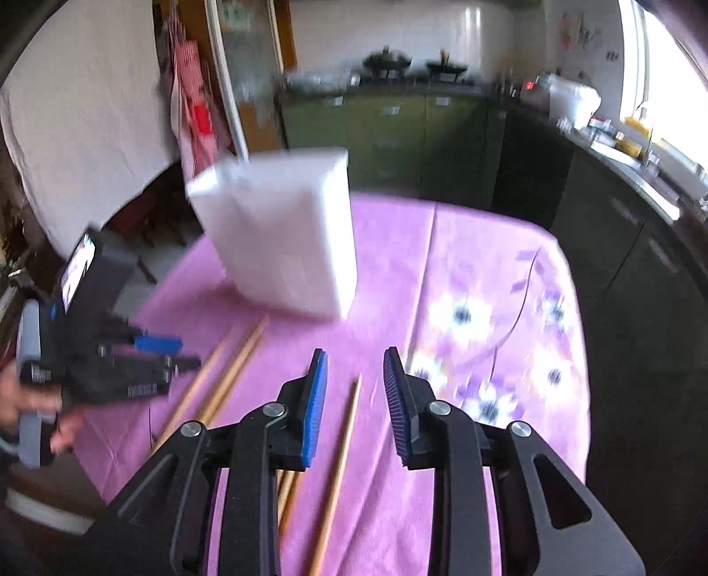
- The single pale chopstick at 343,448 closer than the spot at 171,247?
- yes
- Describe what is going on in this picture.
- In a kitchen, a gripper's black jaws reach over a table with thin wooden sticks and a white container on it, while a hand holds another gripper at the left.
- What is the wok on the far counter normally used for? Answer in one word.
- Cooking
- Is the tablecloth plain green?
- No, it isn't.
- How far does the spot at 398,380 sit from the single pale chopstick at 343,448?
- 0.143 m
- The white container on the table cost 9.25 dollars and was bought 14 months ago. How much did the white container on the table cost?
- The white container cost 9.25 dollars.
